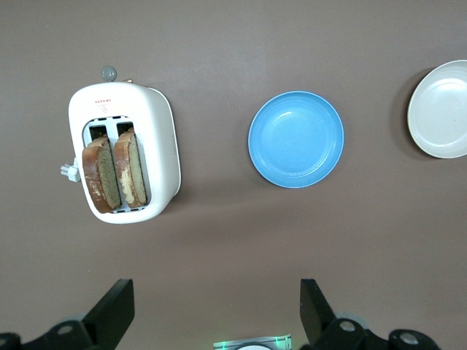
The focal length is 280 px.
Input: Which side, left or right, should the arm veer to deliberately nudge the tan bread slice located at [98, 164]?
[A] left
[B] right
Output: [A]
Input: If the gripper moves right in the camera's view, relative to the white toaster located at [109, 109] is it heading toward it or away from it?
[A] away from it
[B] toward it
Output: [A]
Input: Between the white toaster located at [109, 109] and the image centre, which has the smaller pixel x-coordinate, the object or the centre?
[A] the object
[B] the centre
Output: [A]
